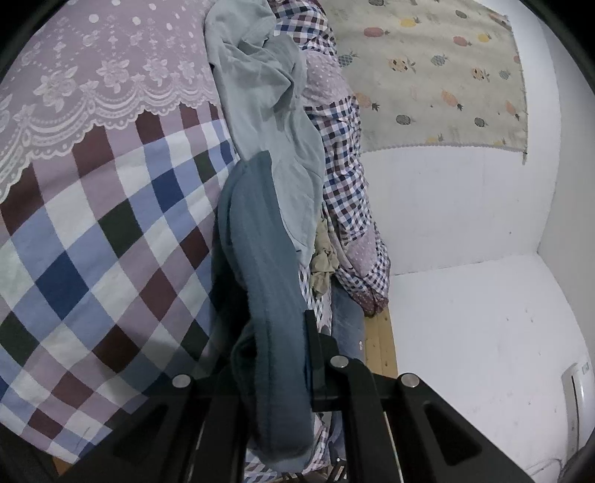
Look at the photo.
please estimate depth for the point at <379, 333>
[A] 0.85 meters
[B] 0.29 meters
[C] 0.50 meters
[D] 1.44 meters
[D] 1.44 meters
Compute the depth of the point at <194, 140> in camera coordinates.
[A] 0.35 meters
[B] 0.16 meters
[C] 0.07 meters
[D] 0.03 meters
[B] 0.16 meters
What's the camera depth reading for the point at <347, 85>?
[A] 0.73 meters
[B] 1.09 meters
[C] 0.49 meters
[A] 0.73 meters
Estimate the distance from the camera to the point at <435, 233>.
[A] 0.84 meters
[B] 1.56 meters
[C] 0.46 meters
[B] 1.56 meters
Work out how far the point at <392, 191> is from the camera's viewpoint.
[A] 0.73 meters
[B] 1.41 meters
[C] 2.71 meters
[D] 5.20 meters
[B] 1.41 meters
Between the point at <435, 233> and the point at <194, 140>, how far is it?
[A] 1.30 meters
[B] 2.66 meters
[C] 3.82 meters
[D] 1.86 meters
[D] 1.86 meters
